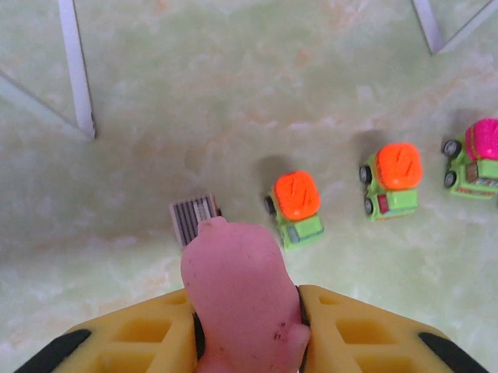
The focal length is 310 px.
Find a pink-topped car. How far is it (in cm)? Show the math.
Position in the image: (471, 176)
Endpoints: (470, 127), (470, 196)
Apparent size = 196 - 127 = 69 px
Physical size ≈ 4.9 cm
Depth = focal length * physical size / apparent size = 310 * 4.9 / 69 = 22.0 cm
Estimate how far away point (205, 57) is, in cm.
24.0
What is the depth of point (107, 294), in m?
0.210
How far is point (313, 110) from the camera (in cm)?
23.4
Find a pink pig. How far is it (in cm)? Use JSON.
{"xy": [241, 289], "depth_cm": 7.0}
